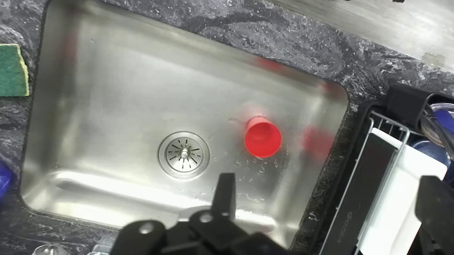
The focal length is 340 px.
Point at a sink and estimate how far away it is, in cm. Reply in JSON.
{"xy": [134, 84], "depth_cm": 68.5}
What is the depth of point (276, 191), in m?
0.81
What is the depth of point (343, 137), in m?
0.63
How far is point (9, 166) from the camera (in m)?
0.59
